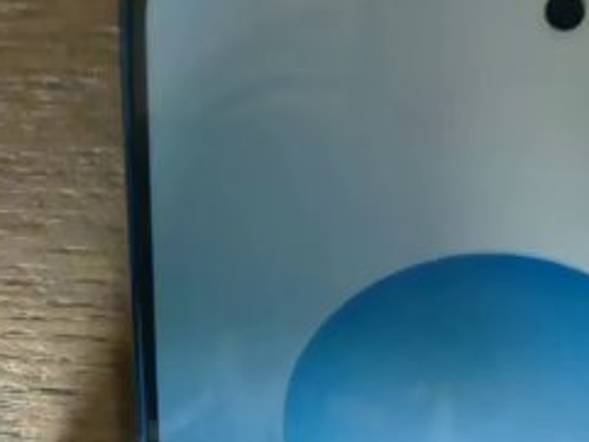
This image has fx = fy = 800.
**What distance separates the surface at (x=585, y=23) from the surface at (x=404, y=377)? Round it.**
0.04 meters

**What distance is the surface at (x=240, y=384) from the camera at? Round it.**
0.09 meters

**Who's farther from the camera here, the surface at (x=343, y=162) or the surface at (x=130, y=333)?**
the surface at (x=130, y=333)

**What distance is the surface at (x=404, y=377) from the camera at? Round it.**
0.08 meters

**In this picture, how far from the camera is the surface at (x=585, y=23)? Round it.**
0.07 meters

